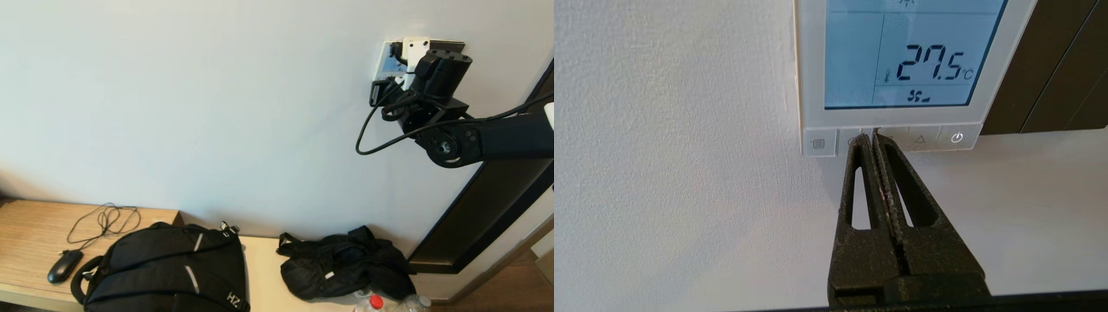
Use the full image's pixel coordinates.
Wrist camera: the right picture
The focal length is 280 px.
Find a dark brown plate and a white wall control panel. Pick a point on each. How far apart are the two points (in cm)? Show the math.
Dark brown plate: at (1051, 65), depth: about 12.6 cm
White wall control panel: at (809, 65), depth: about 10.8 cm
Difference in the image plane: about 10.9 cm
Depth difference = 12.6 - 10.8 = 1.8 cm
Total distance = sqrt(difference in the image plane^2 + depth difference^2) = sqrt(10.9^2 + 1.8^2) = 11.0 cm
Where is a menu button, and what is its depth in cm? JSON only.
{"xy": [818, 143], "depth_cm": 13.0}
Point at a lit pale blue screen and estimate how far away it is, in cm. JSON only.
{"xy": [900, 52], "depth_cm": 10.9}
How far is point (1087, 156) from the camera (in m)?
0.180
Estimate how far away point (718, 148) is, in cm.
14.4
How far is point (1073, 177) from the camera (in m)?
0.191
